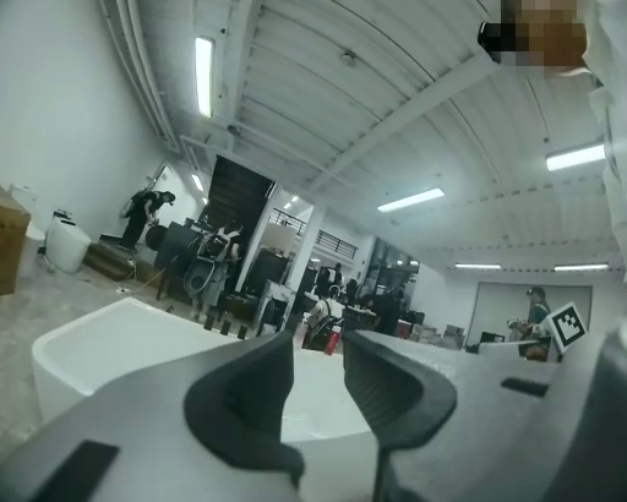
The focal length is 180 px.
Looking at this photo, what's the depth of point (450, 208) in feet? ~9 feet
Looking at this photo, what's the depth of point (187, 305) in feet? ~8 feet
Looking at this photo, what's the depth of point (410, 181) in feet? ~8 feet
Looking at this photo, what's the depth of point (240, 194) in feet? ~13 feet
